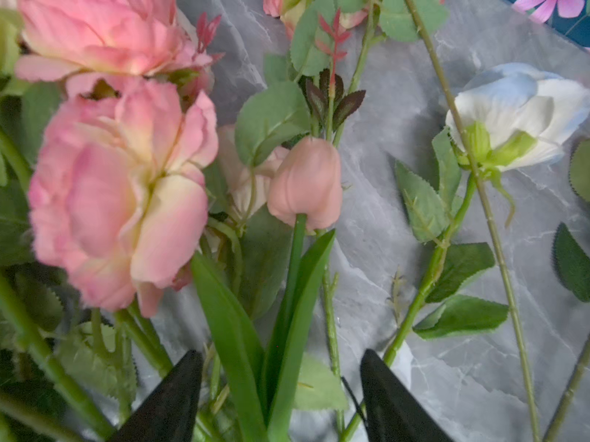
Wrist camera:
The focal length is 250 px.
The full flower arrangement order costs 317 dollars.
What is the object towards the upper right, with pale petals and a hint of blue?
A white artificial flower
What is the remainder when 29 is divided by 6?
The remainder is 5.
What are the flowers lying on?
The flowers are lying on a grey marble-patterned surface.
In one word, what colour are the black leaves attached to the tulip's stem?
Green
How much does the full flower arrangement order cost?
The full flower arrangement order costs 317 dollars.
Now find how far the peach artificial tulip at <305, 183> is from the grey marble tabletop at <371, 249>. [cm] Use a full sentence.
A straight line from the grey marble tabletop at <371, 249> to the peach artificial tulip at <305, 183> would be 9.4 cm long.
